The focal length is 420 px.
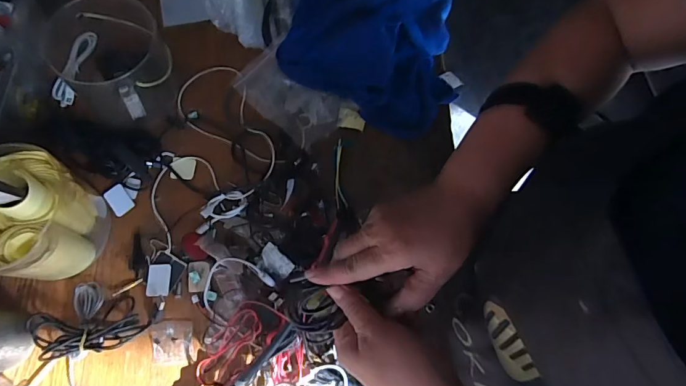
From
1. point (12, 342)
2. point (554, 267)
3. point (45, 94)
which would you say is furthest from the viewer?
point (45, 94)

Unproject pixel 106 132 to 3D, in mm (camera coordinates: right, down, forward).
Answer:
(-306, -78, 517)

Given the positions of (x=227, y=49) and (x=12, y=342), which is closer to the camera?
(x=12, y=342)

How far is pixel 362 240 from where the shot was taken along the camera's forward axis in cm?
33.5

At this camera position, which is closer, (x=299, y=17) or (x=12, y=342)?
(x=12, y=342)

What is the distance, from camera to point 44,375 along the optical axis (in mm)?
450

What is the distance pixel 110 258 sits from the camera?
19.61 inches

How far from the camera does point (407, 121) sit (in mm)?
581

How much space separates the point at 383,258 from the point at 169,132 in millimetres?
372

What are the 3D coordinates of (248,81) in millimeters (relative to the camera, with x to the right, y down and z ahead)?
(-134, -157, 572)

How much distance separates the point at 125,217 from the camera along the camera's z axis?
1.676 feet

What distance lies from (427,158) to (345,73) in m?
0.159

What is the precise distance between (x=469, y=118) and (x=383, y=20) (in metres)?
0.946

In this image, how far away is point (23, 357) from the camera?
446 mm

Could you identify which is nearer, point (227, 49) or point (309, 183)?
point (309, 183)

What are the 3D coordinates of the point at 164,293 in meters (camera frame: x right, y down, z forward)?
(-0.209, 0.116, 0.481)

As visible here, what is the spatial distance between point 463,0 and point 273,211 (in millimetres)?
1468

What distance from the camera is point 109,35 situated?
0.546m

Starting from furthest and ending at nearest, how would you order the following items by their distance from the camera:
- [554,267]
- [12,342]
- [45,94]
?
[45,94], [12,342], [554,267]

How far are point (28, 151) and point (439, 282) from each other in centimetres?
43.1

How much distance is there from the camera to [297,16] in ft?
1.823

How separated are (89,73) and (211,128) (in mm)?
203

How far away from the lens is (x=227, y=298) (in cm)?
49.8
